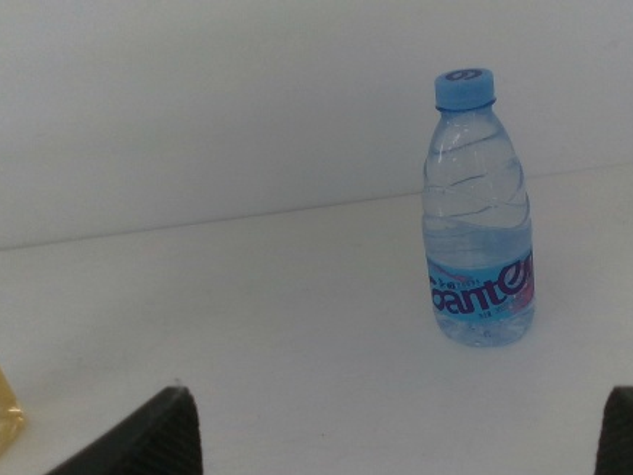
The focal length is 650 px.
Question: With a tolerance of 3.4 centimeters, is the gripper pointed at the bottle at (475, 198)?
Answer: Nope.

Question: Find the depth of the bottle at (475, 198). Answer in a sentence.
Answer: In camera coordinates, the bottle at (475, 198) has a depth of 36.7 centimeters.

